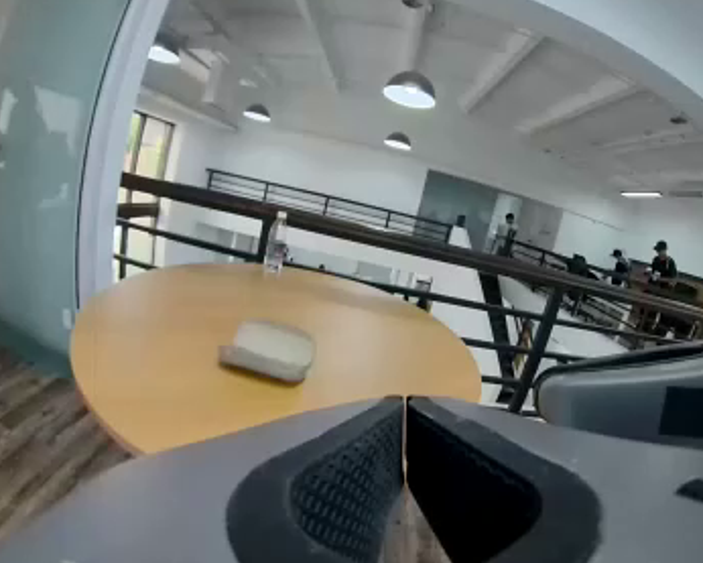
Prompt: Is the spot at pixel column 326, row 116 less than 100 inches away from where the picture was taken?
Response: No

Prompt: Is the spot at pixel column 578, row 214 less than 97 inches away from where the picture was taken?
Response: No

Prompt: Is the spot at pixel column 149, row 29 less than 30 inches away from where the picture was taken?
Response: No

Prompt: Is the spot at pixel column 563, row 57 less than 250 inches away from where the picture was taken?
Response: Yes

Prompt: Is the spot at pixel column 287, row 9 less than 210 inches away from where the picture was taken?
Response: Yes

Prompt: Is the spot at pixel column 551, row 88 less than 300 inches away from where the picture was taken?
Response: Yes

